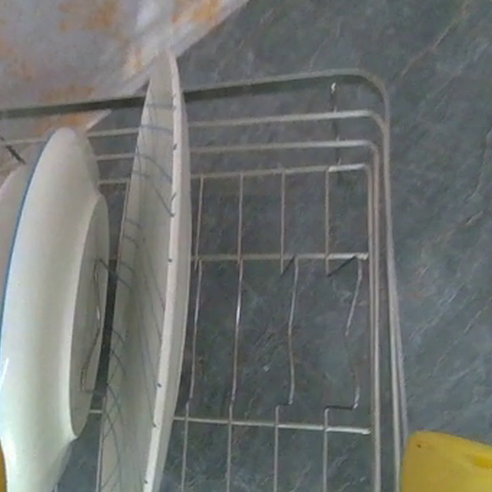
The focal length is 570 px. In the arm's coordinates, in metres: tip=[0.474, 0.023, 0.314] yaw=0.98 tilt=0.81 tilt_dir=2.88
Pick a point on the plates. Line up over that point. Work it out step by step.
Plates: at (44, 325)
Going straight down, the gripper lands at: (352, 432)
Error right in the image: about -0.102 m
Error up in the image: about 0.045 m
Image right, in the arm's axes = (cos(yaw), sin(yaw)) = (cos(0.98), sin(0.98)) = (0.557, 0.830)
Image up, in the arm's axes = (-sin(yaw), cos(yaw)) = (-0.830, 0.557)
Move = error right * image right + error up * image up = -0.102 * (0.557, 0.830) + 0.045 * (-0.830, 0.557) = (-0.094, -0.060) m
New position = tip + move = (0.474, 0.023) + (-0.094, -0.060) = (0.380, -0.037) m
Distance to move = sqrt((-0.094)^2 + (-0.060)^2) = 0.112 m
Lined up to begin with (within 0.02 m)? 0.112 >= 0.02, so no
